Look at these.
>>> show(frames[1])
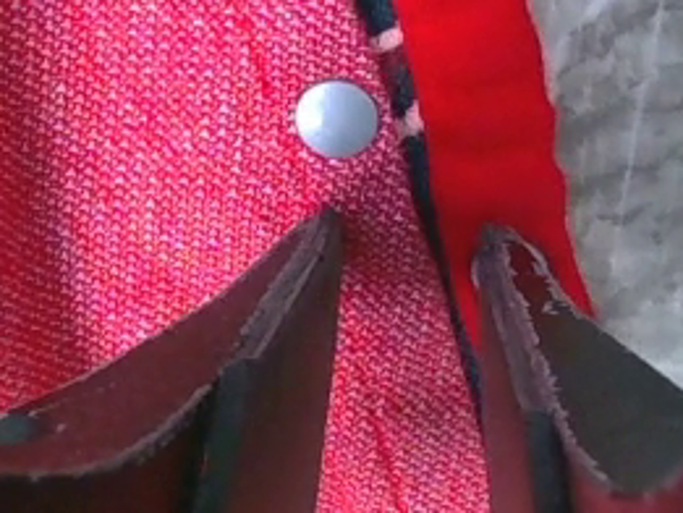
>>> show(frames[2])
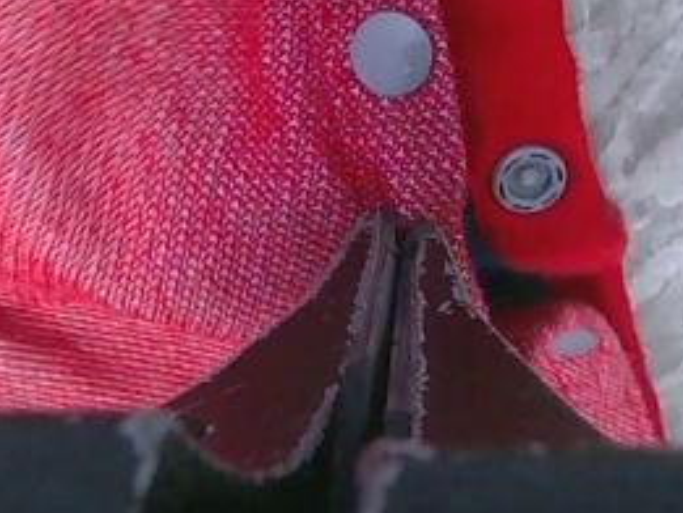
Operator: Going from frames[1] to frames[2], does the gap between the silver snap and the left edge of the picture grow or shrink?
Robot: grow
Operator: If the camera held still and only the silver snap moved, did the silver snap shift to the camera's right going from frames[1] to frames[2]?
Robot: yes
